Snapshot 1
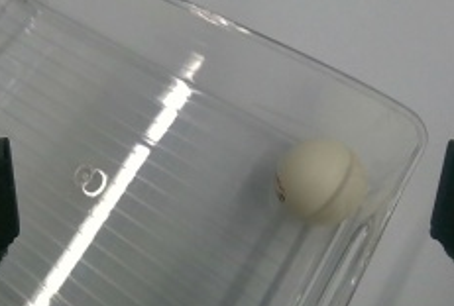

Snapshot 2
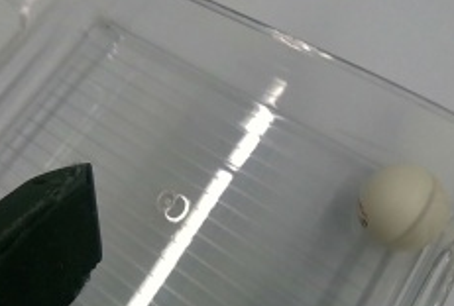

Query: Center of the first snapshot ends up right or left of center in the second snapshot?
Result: Right
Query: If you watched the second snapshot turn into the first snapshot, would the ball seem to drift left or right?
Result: Left
